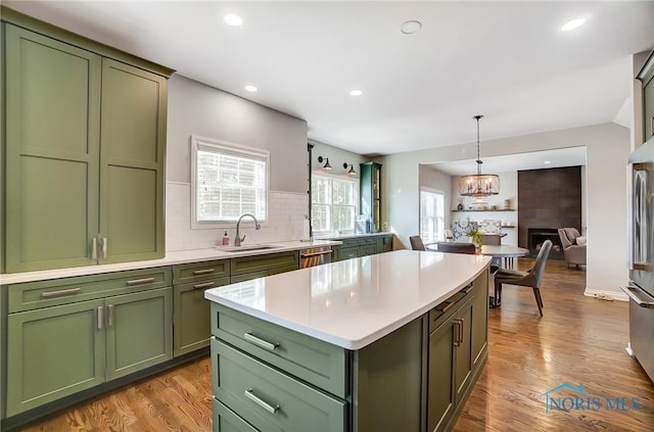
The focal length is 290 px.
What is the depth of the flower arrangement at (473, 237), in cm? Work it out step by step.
Edge pixels: (471, 228), (480, 246)
Physical span ≈ 33.5 cm
Span in pixels = sqrt((480 - 471)^2 + (246 - 228)^2) = 20 px
Distance from the camera = focal length * physical span / span in pixels = 290 * 33.5 / 20 = 485.8 cm
